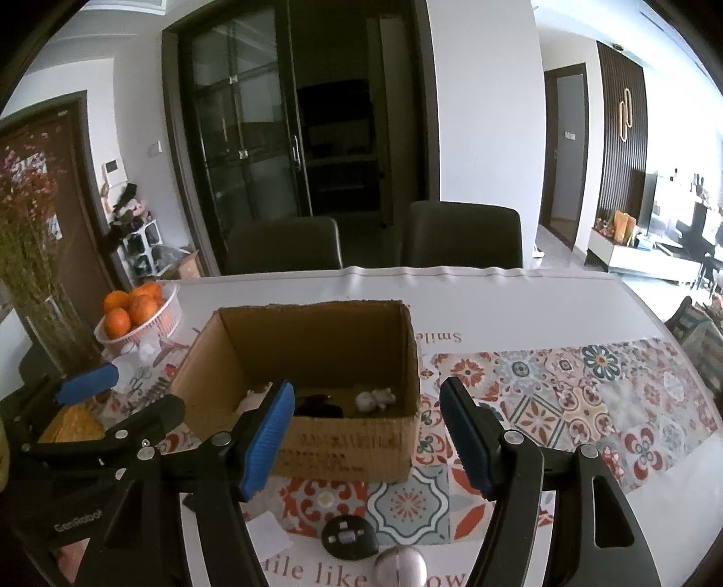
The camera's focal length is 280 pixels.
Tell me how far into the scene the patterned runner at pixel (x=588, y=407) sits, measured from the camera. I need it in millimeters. 303 mm
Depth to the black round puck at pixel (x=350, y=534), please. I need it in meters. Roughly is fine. 0.21 m
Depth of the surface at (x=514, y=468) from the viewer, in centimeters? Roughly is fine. 6 cm
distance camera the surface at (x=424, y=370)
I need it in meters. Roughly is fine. 0.41 m
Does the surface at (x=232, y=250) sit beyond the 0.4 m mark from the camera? yes
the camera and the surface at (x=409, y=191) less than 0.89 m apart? no
